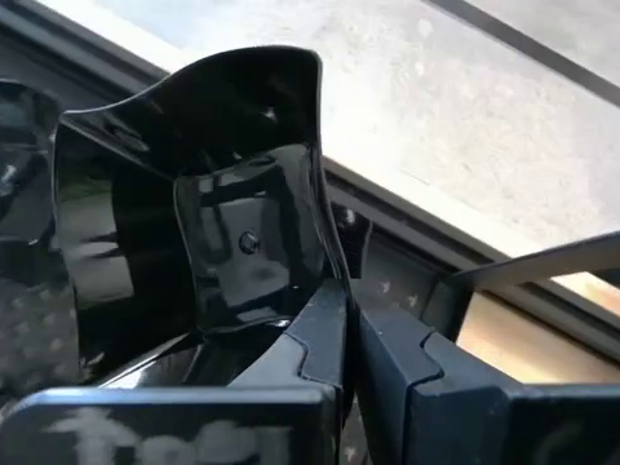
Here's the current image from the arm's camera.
Checking: how far is the point at (x=8, y=224) from my camera right now? Answer: 19.3 centimetres
How far apart, point to point, are the small glossy black square plate located at (x=242, y=221) and the point at (x=156, y=124)? Answer: 3.9 centimetres
Is it the case that the point at (x=593, y=299) is closer to the camera than the point at (x=156, y=124)? Answer: no
Length of the straight line joining the point at (x=239, y=35) and the point at (x=94, y=146)? Answer: 117.1 centimetres
How far from the camera would you say the small glossy black square plate located at (x=242, y=221) is? Answer: 13.9 centimetres
Give me the difference in range between the point at (x=239, y=35) and the point at (x=182, y=248), the first being farther. Answer: 102.3 centimetres
